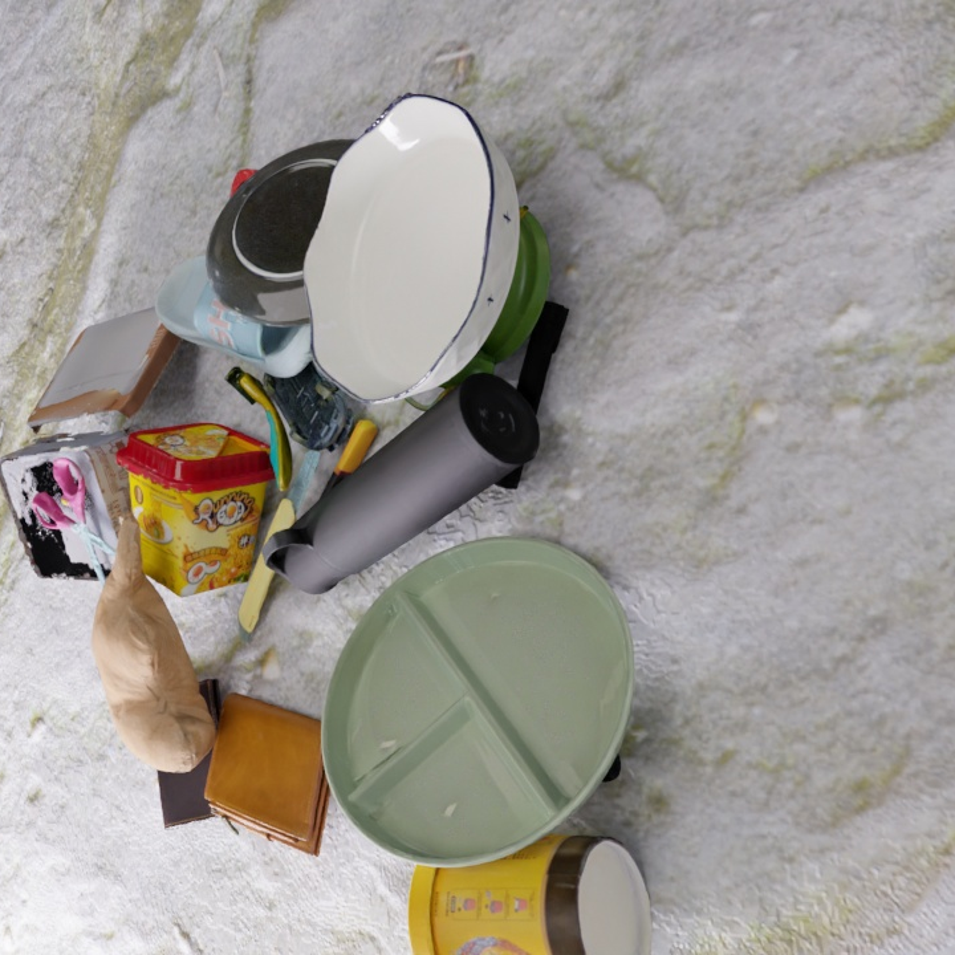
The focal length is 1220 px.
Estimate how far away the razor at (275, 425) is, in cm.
100.5
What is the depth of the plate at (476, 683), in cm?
79.7
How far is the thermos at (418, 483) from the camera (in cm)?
87.0
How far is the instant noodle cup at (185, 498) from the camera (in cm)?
104.1
